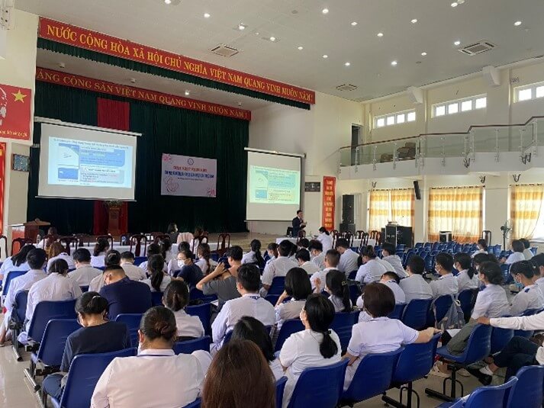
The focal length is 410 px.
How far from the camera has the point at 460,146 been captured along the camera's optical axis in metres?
12.9

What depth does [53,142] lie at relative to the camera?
1029 centimetres

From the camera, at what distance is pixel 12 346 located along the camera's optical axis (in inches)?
173

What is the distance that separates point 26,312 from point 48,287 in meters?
0.43

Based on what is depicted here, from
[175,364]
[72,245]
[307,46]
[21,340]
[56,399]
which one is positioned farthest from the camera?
[307,46]

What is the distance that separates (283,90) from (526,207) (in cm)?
888

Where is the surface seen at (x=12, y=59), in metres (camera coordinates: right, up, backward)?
(-5.86, 3.26, -9.32)

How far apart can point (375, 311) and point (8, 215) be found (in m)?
9.33

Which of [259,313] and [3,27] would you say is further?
[3,27]

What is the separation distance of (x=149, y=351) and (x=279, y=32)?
10.2 metres

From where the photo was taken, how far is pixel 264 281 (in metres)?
5.48

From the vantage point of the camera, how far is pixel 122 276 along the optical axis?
370 cm

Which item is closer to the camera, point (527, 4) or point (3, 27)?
point (3, 27)

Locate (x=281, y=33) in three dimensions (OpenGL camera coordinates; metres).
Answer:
(0.24, 4.46, -10.79)

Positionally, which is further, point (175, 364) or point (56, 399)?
point (56, 399)

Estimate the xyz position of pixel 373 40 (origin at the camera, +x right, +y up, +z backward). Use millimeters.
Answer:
(2744, 4436, -11138)

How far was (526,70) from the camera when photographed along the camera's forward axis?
1279 cm

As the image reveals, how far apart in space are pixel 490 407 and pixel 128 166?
11.2 meters

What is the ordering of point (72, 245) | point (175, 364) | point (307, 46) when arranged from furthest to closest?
point (307, 46), point (72, 245), point (175, 364)

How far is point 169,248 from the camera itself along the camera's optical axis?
6.97m

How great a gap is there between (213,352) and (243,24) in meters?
9.14

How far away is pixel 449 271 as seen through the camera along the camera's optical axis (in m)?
4.80

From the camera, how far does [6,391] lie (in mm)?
3383
